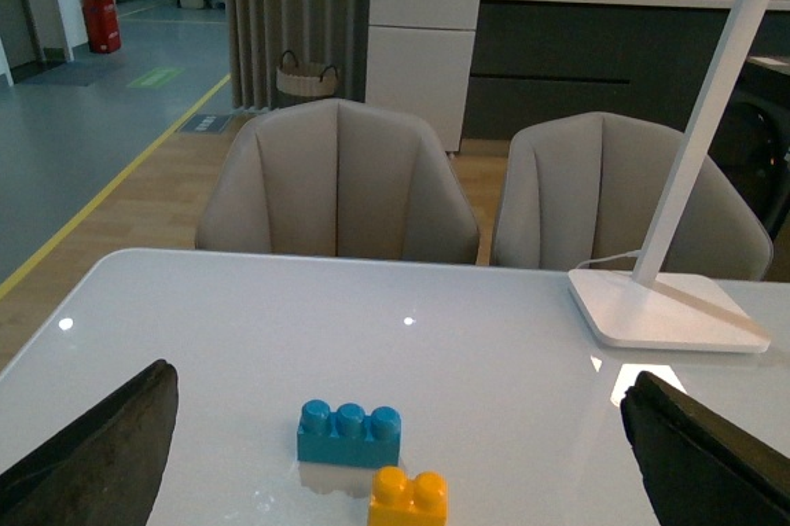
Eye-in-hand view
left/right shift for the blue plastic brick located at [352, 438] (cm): 0.5 to the left
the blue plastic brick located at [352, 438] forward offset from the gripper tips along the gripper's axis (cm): 27.3
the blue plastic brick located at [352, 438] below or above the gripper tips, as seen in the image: below
